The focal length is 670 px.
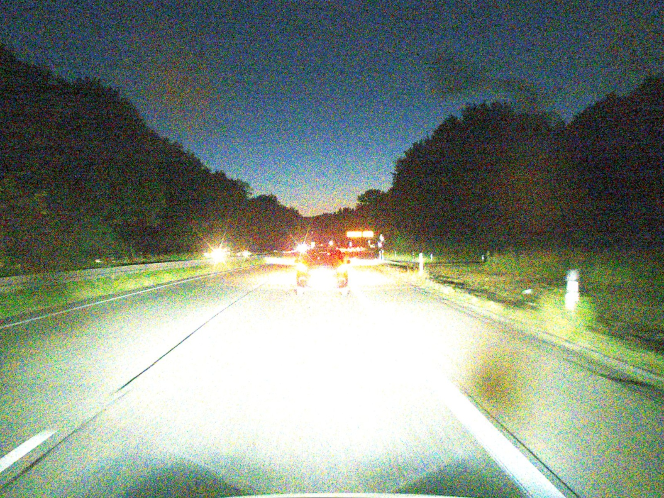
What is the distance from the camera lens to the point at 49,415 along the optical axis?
20.1ft

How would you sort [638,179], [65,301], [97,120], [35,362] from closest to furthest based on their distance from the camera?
[35,362], [65,301], [638,179], [97,120]

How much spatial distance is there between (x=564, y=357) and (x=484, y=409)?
4.00m

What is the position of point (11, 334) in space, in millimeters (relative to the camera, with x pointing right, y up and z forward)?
(-5672, -1446, 11764)

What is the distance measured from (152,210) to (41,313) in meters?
63.6

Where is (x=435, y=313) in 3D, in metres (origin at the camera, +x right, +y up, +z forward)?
(2.50, -1.49, 16.35)

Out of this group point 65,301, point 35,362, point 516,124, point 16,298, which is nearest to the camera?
point 35,362

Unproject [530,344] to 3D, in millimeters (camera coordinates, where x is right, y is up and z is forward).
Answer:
(3332, -1530, 11351)

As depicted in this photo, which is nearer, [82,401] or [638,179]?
[82,401]

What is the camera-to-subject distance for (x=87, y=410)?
20.9ft

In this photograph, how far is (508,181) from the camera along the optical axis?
69347 mm

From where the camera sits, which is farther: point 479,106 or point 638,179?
point 479,106

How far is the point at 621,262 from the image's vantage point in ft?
82.4

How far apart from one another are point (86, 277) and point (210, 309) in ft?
17.9

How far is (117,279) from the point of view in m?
24.1

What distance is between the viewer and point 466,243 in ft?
253

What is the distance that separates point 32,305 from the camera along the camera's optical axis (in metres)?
15.7

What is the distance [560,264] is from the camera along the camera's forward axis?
30.5 metres

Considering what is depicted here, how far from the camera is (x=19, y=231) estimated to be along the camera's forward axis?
5359cm

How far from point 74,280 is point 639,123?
77.0m

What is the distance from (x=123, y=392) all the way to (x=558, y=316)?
823 centimetres

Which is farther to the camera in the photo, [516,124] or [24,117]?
[516,124]

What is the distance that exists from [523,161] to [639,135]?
20.8m
